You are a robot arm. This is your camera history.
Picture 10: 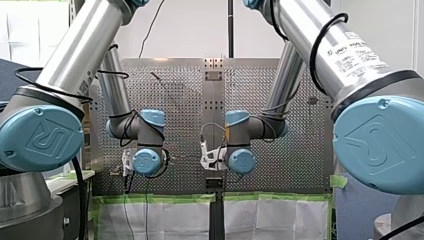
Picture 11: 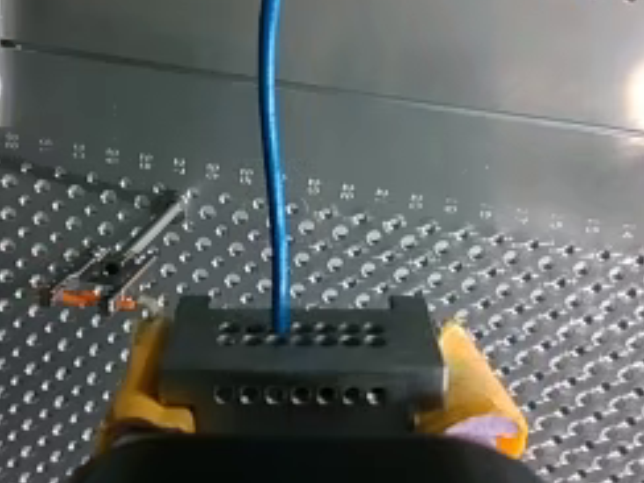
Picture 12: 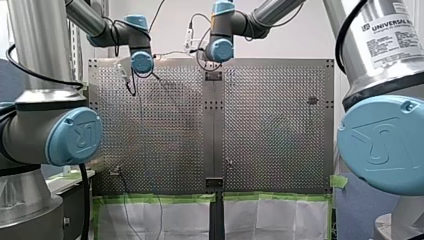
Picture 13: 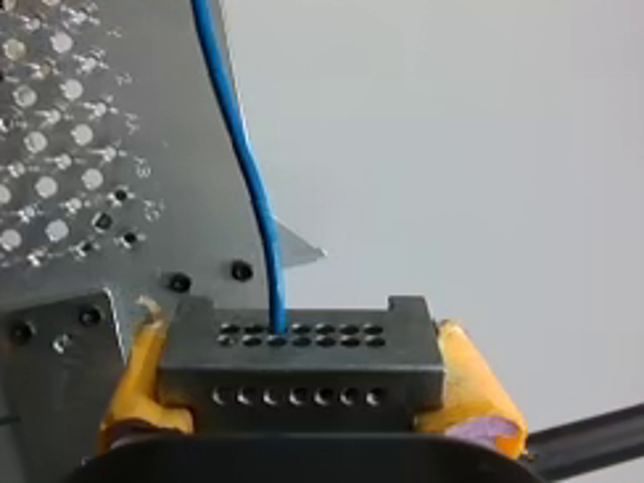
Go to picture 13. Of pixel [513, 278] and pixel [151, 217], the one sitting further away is pixel [513, 278].
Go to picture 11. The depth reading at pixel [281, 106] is 0.450 m.
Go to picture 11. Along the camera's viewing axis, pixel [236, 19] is 0.437 m out.
